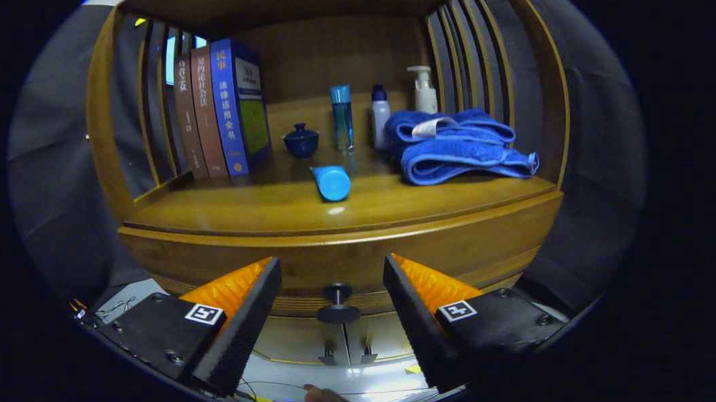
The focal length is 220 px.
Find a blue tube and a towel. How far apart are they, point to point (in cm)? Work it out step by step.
Blue tube: at (331, 182), depth ~ 20.8 cm
Towel: at (461, 147), depth ~ 20.6 cm
Difference in the image plane ~ 14.5 cm
Depth difference = 20.8 - 20.6 = 0.2 cm
Total distance = sqrt(difference in the image plane**2 + depth difference**2) = sqrt(14.5**2 + 0.2**2) = 14.5 cm
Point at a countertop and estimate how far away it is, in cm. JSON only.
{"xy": [272, 208], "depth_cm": 21.5}
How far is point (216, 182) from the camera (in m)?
0.322
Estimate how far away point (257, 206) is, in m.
0.222
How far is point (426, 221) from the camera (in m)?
0.166
